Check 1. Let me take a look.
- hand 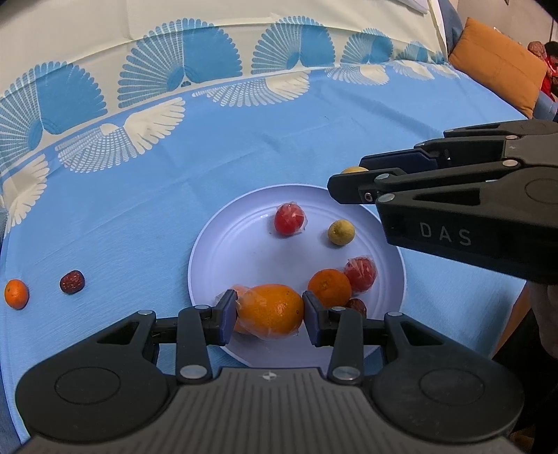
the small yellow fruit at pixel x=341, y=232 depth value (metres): 0.255
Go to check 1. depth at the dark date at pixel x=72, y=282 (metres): 0.219
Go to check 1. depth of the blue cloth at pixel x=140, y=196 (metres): 0.317
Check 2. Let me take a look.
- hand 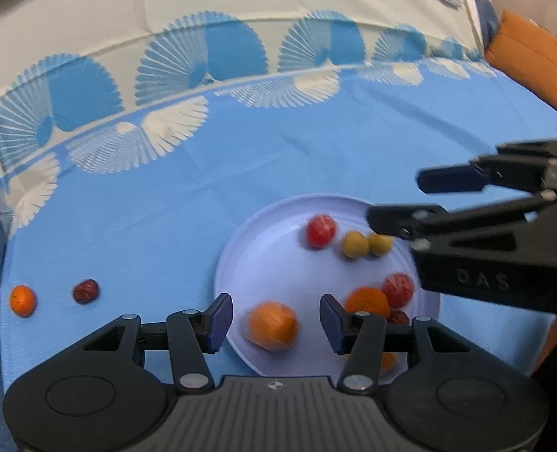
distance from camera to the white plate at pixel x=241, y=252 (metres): 0.262
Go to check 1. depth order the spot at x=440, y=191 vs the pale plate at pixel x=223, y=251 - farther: pale plate at pixel x=223, y=251
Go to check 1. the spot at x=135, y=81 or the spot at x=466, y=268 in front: spot at x=466, y=268
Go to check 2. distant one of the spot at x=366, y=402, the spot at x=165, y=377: spot at x=165, y=377
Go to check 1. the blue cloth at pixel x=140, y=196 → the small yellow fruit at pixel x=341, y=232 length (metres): 0.260
